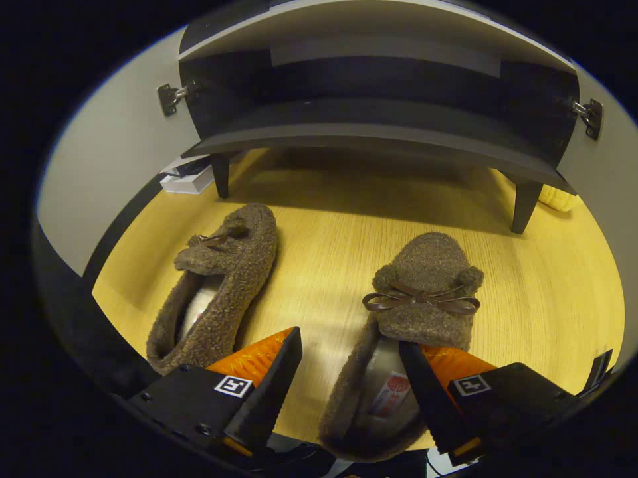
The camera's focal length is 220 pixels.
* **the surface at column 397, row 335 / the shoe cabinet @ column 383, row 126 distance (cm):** 21.4
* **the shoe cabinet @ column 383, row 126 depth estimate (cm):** 18.4
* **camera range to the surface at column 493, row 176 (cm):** 30.0
